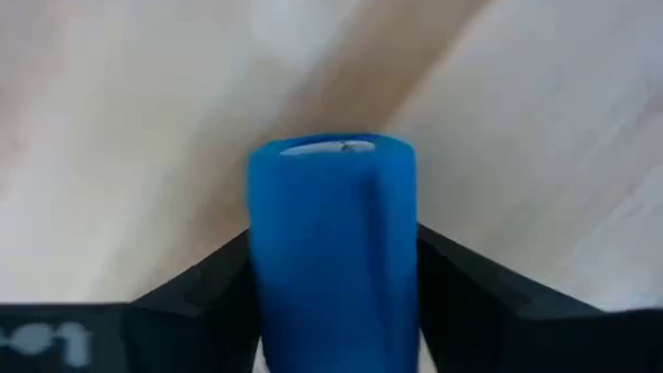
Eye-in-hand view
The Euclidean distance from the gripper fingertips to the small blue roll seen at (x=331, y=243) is 34 mm.
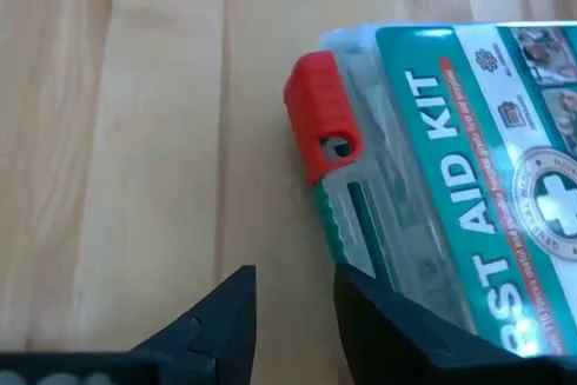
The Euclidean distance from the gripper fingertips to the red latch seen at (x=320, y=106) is 53 mm.
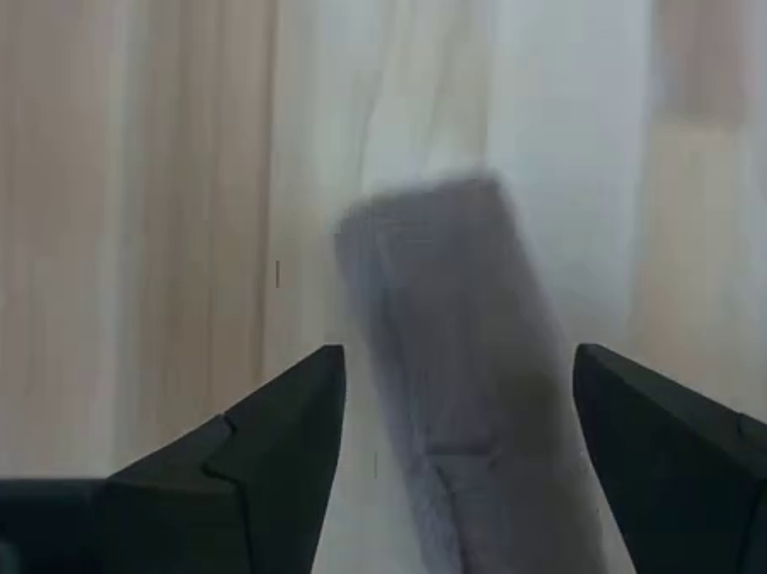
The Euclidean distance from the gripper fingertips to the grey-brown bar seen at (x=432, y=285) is 30 mm.
